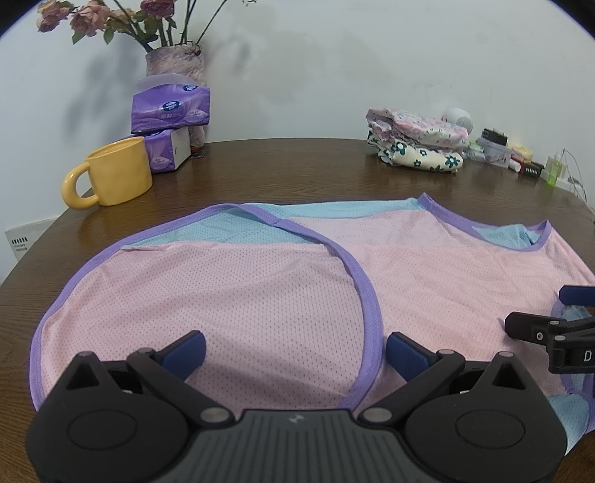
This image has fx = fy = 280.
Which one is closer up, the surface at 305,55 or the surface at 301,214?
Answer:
The surface at 301,214.
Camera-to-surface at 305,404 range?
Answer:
0.13 meters.
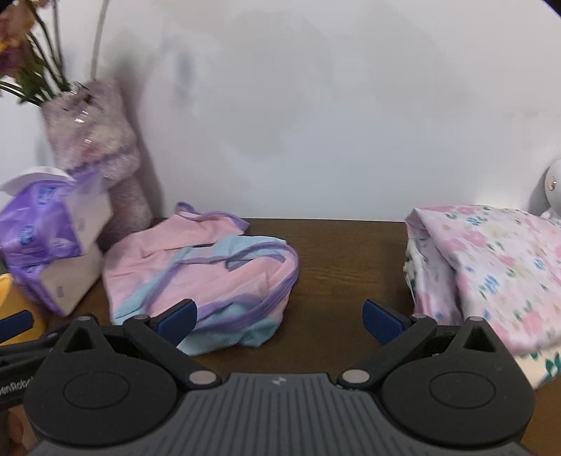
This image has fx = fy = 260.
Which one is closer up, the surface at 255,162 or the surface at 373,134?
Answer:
The surface at 373,134.
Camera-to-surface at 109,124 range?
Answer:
0.25 meters.
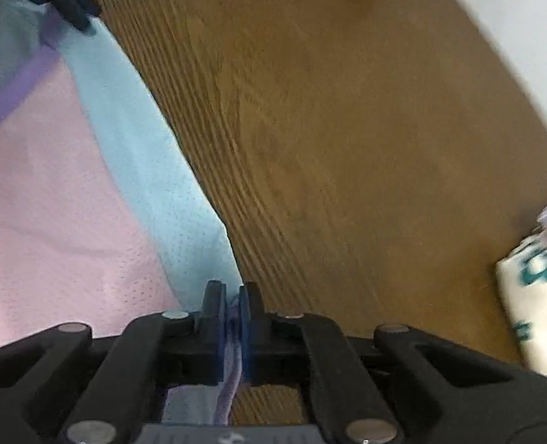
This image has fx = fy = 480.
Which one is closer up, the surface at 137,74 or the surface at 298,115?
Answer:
The surface at 137,74.
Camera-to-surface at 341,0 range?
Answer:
0.36 meters.
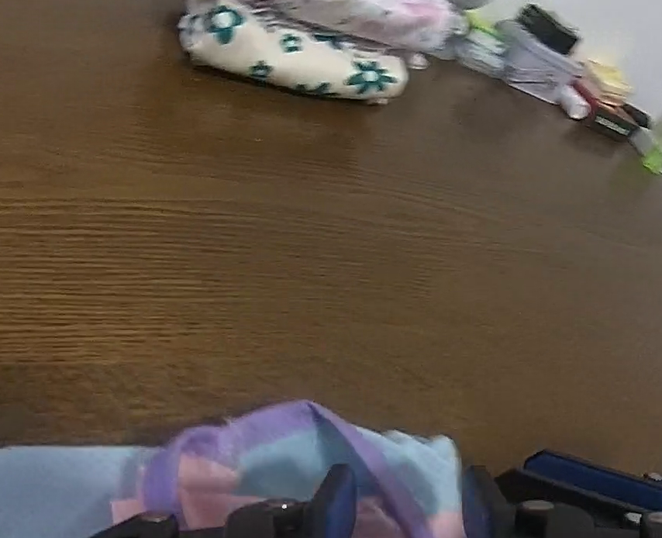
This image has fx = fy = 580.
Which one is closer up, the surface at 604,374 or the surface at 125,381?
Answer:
The surface at 125,381.
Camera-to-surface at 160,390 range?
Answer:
0.20 meters.
